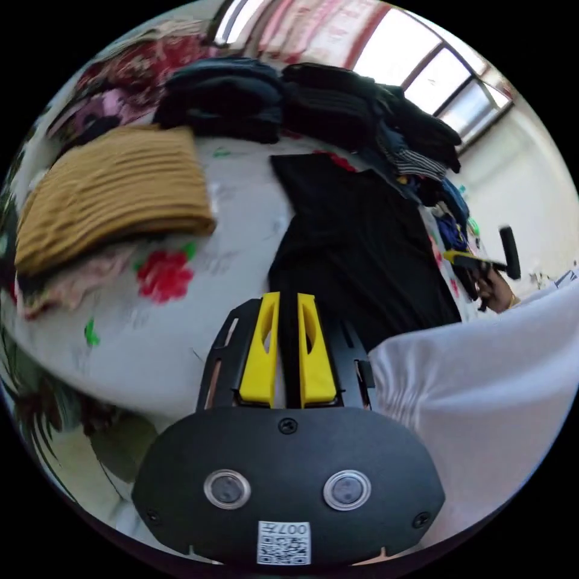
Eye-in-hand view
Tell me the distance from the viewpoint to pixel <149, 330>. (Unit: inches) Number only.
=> 6.4
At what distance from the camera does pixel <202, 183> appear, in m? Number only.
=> 0.197
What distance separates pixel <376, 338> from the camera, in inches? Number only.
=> 10.2
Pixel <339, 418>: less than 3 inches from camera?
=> Yep.
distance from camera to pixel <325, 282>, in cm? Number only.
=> 26.1
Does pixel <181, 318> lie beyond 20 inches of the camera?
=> Nope.
